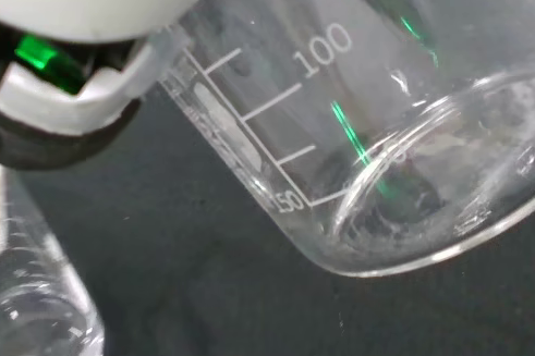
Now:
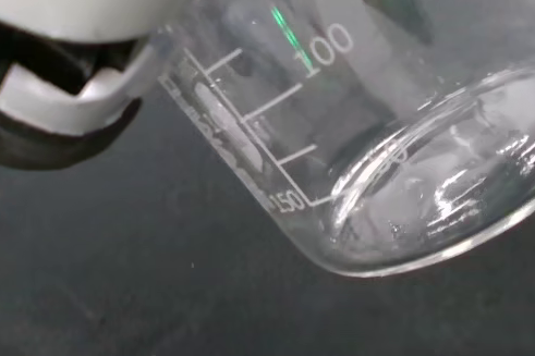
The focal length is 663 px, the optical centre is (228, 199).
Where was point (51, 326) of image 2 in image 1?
[164, 202]
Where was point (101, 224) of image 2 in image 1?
[180, 139]
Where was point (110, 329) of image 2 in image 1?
[210, 204]
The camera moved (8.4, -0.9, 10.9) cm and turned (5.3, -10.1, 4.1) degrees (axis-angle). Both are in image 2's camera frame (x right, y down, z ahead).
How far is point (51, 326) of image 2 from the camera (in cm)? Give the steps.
Same point in image 1: (164, 202)
Lens distortion: small
Corrected for the turn = (164, 202) rotated by (-5.3, 10.1, -4.1) degrees = (284, 264)
Disparity in x = 284 - 51 = 233 px
Pixels from centre = 284 - 228 = 56 px
Depth = (focal length × move right - pixels from centre × move ahead) / disparity = (663 × 8.4 - 56 × 10.9) / 233 = (5569.2 - 610.4) / 233 = 4958.8 / 233 = 21.3 cm
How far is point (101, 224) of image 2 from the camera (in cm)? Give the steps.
Same point in image 1: (180, 139)
Lens distortion: small
Corrected for the turn = (180, 139) rotated by (-5.3, 10.1, -4.1) degrees = (295, 200)
Disparity in x = 295 - 101 = 194 px
Pixels from centre = 295 - 228 = 67 px
Depth = (focal length × move right - pixels from centre × move ahead) / disparity = (663 × 8.4 - 67 × 10.9) / 194 = (5569.2 - 730.3) / 194 = 4838.9 / 194 = 24.9 cm
